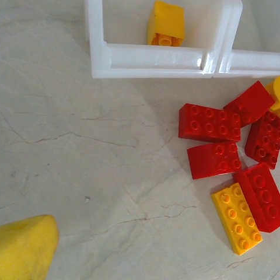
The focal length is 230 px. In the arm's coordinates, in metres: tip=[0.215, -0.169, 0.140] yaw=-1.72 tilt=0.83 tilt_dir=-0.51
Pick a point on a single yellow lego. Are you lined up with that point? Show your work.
Single yellow lego: at (166, 24)
Going straight down, the gripper lands at: (120, 220)
Gap right in the image: about 0.026 m
Gap up in the image: about 0.185 m
Image right, in the arm's axes = (cos(yaw), sin(yaw)) = (cos(-1.72), sin(-1.72)) = (-0.149, -0.989)
Image up, in the arm's axes = (-sin(yaw), cos(yaw)) = (0.989, -0.149)
Move = gap right * image right + gap up * image up = 0.026 * (-0.149, -0.989) + 0.185 * (0.989, -0.149) = (0.179, -0.053) m
New position = tip + move = (0.215, -0.169) + (0.179, -0.053) = (0.394, -0.222) m
Length of the move = sqrt(0.179^2 + (-0.053)^2) = 0.187 m
Lined up (within 0.02 m)? 0.187 >= 0.02, so no
